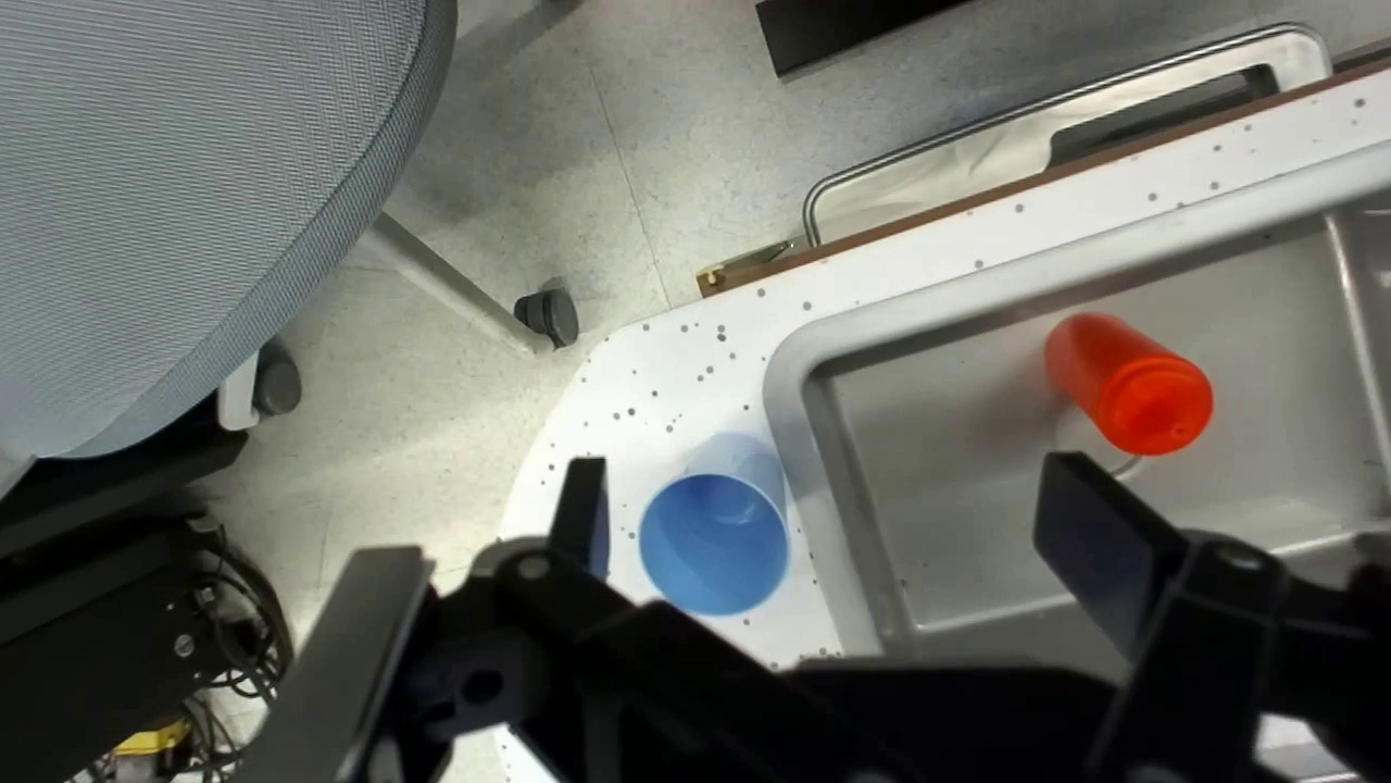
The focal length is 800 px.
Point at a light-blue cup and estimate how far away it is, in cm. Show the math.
Pixel: (712, 534)
Edges: (639, 531), (783, 519)
Apparent size = √((783 - 639)² + (531 - 519)²) = 144 px
Actual size ≈ 4.2 cm
Distance from the camera = focal length · actual size / apparent size = 800 · 4.2 / 144 = 23.3 cm
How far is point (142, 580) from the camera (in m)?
0.960
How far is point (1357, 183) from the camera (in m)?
0.251
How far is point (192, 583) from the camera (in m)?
1.021
